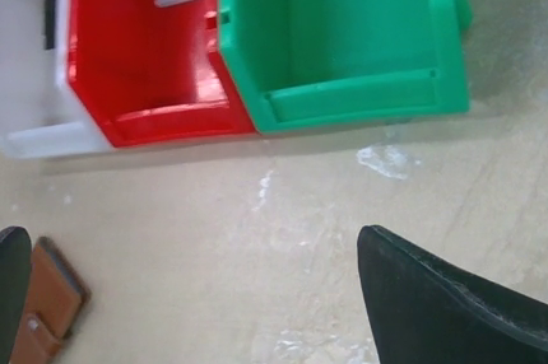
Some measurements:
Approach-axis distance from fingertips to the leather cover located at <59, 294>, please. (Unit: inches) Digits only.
5.0

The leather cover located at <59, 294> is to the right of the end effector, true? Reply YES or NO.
NO.

